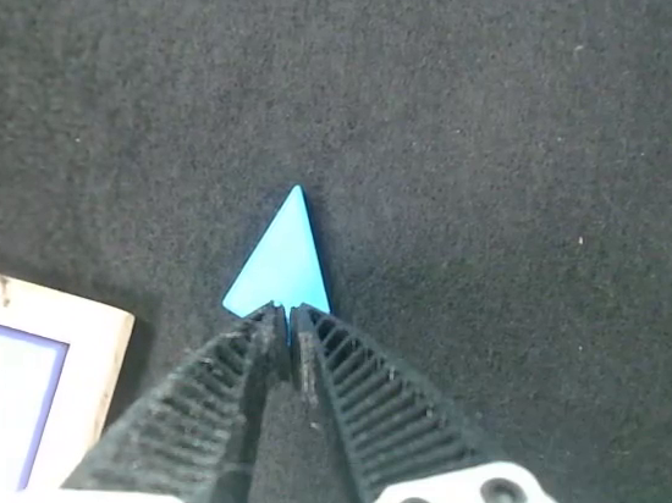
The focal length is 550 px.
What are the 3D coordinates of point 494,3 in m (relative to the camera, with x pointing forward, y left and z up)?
(0.147, -0.042, 0.066)

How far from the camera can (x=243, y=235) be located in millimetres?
144

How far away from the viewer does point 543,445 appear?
15.1 centimetres

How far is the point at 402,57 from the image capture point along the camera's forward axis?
0.478ft

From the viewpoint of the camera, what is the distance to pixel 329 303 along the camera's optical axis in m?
0.145

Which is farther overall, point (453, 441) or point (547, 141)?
point (547, 141)

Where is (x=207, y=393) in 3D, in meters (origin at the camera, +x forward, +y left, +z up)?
(0.098, 0.023, -0.025)

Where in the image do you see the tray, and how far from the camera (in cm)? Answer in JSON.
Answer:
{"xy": [64, 340], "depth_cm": 13.9}

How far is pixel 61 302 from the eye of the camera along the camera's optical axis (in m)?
0.139

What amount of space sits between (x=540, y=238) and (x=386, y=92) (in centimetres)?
5.7

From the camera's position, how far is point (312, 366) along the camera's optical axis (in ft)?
0.372

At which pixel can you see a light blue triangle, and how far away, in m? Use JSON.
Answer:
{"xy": [280, 264], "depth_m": 0.141}

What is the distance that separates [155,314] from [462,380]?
0.082 metres

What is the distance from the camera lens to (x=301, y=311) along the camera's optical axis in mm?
125

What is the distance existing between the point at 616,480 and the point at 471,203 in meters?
0.085

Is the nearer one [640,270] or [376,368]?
[376,368]

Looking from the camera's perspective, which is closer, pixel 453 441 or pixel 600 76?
pixel 453 441

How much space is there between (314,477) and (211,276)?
59 mm

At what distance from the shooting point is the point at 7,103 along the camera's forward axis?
139 mm
